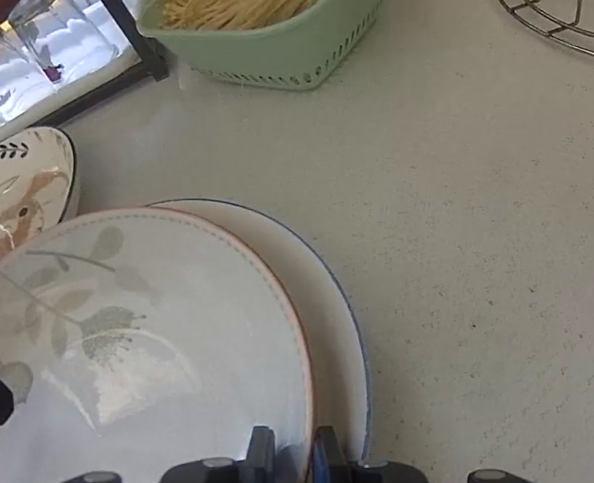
<question>Is there a blue-rimmed plate in view?</question>
<answer>yes</answer>
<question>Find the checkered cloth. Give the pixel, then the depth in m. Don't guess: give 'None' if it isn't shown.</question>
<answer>None</answer>
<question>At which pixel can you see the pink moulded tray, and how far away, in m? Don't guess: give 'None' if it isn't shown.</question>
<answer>None</answer>
